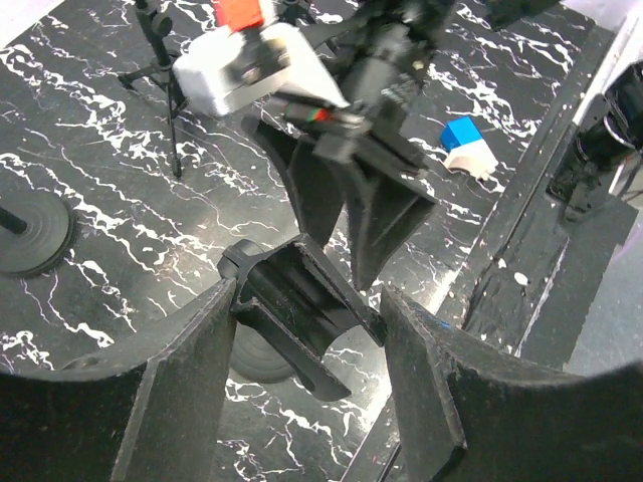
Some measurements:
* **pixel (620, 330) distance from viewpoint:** 46.4 centimetres.
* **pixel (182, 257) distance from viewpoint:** 46.8 centimetres.
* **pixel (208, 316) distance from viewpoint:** 10.6 centimetres.
